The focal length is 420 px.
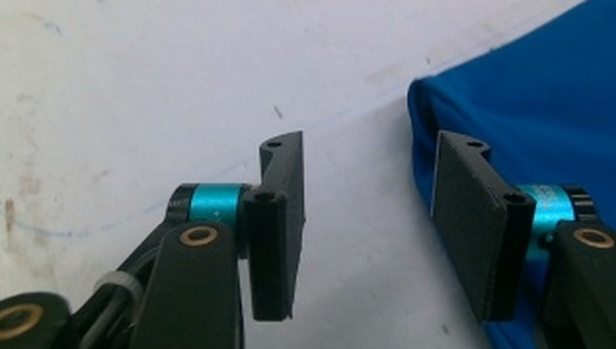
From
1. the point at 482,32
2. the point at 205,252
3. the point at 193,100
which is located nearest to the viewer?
the point at 205,252

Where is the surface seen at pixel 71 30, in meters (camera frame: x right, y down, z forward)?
(-0.092, -0.056, 0.168)

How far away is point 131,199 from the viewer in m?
0.134

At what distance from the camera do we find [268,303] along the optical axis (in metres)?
0.083

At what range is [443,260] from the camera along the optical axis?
0.128 metres

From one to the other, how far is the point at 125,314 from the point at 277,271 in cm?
2.6

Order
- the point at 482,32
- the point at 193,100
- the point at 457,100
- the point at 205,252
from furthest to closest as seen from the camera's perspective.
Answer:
the point at 482,32 > the point at 193,100 > the point at 457,100 > the point at 205,252

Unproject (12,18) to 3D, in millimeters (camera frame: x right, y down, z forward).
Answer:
(-115, -61, 170)

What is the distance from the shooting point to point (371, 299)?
12.2 centimetres

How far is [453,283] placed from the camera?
0.125 metres

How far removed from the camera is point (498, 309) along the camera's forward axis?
0.079 metres

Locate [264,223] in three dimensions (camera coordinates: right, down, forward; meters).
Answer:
(-0.008, 0.009, 0.078)

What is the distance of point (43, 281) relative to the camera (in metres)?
0.122

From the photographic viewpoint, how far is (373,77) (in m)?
0.163

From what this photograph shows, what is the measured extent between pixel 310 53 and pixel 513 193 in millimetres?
112

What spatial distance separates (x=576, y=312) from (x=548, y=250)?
0.059 ft

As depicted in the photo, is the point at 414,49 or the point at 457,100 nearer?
the point at 457,100

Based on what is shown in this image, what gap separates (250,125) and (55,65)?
7.7cm

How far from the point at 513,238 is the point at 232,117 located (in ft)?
0.342

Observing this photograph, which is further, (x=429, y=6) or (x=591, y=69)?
(x=429, y=6)

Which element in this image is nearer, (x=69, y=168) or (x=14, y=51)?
(x=69, y=168)

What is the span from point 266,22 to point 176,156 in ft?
0.232

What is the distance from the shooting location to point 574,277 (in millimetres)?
63
